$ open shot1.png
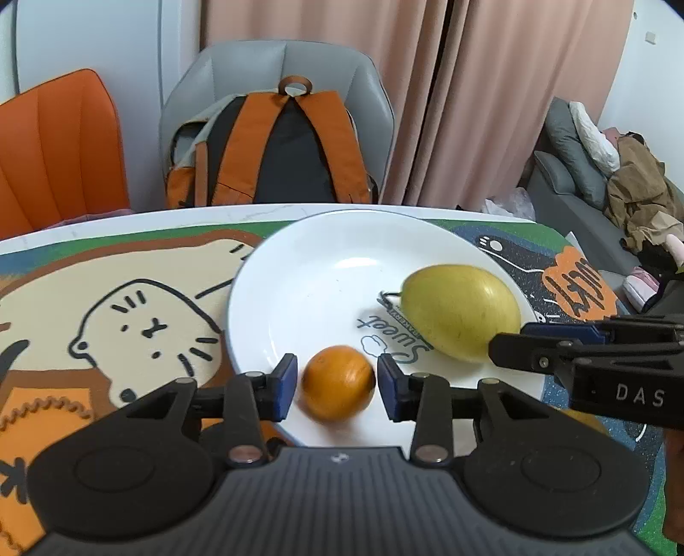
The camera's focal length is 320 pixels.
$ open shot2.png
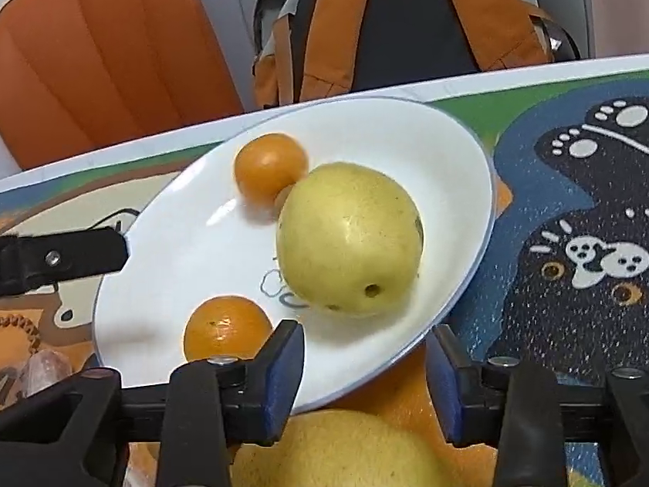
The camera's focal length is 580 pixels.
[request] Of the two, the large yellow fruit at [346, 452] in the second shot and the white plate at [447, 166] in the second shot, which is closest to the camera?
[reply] The large yellow fruit is closer to the camera.
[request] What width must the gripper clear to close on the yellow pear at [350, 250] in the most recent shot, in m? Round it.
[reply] Around 0.06 m, I'd say.
